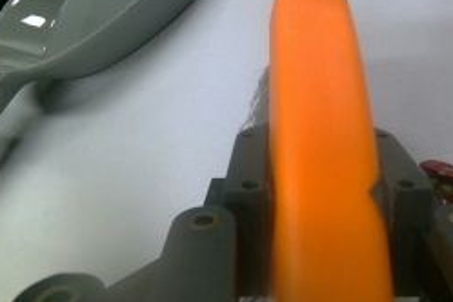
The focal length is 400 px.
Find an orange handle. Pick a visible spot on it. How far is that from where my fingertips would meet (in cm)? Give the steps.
Where the fingertips would meet: pixel (308, 164), depth: about 11.2 cm
Orange handle: pixel (330, 270), depth: about 7.0 cm
Forward = object depth - fingertip depth = 7.0 - 11.2 = -4.2 cm
Right of the fingertips: about 0.1 cm
Down from the fingertips: about 1.6 cm
Distance = sqrt(forward^2 + right^2 + down^2) = sqrt((-4.2)^2 + 0.1^2 + 1.6^2) = 4.5 cm
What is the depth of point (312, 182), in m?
0.08
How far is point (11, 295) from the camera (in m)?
0.18
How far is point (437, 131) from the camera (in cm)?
13.1
